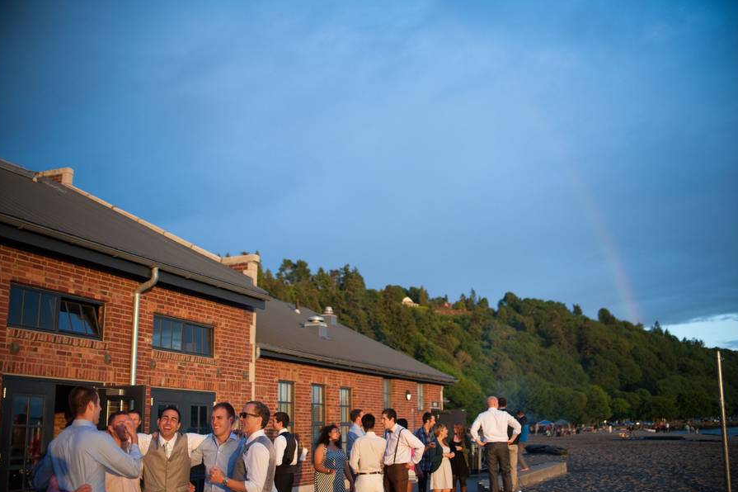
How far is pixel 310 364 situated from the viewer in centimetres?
1772

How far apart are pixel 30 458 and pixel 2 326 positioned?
5.74 feet

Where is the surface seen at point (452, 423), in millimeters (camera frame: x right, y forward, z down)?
(2612, 22421, 5548)

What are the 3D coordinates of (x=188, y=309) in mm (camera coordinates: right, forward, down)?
(-3218, 12797, 1140)

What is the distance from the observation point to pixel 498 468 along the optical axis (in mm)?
11653

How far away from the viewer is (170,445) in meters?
5.86

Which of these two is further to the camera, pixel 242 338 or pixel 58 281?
pixel 242 338

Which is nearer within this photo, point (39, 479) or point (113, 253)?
point (39, 479)

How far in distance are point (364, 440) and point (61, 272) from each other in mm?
4960

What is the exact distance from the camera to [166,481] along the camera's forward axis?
583cm

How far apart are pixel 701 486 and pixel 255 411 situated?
562 inches

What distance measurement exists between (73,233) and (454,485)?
9355 mm

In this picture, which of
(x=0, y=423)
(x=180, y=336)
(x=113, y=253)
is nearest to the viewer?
(x=0, y=423)

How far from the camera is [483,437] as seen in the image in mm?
11135

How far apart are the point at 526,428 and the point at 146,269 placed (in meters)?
11.4

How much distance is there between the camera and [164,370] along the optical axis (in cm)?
1200

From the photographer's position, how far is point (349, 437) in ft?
31.7

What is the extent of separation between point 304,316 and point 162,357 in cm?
1288

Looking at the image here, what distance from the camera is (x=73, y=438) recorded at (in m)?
4.87

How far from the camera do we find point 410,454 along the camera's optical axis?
9545 mm

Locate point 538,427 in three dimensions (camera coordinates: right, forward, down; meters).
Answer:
(18.48, 78.06, 19.79)

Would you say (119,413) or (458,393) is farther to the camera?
(458,393)

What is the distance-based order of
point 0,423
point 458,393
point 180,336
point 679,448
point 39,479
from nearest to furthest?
point 39,479 → point 0,423 → point 180,336 → point 679,448 → point 458,393
